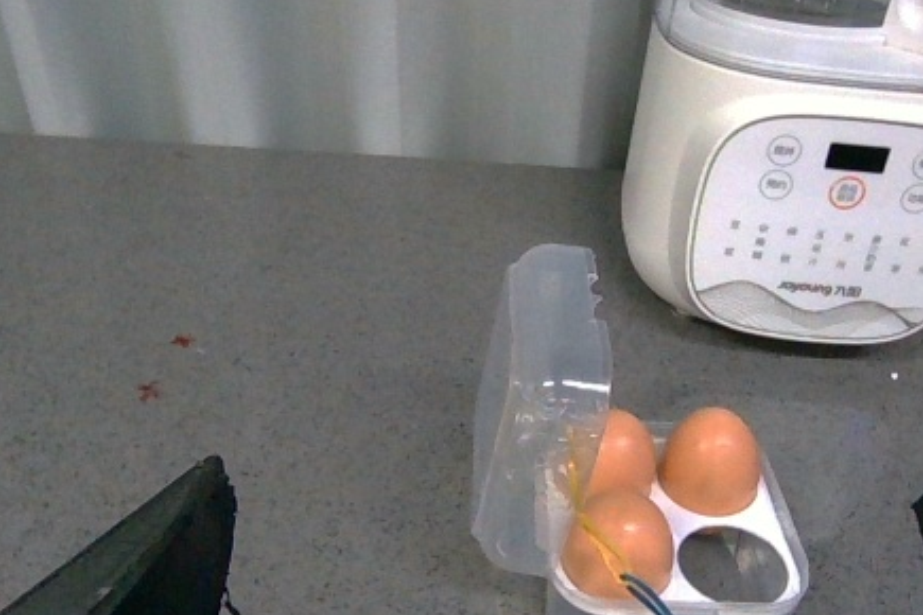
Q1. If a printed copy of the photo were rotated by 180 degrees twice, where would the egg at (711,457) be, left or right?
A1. right

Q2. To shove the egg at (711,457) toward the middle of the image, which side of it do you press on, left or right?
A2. right

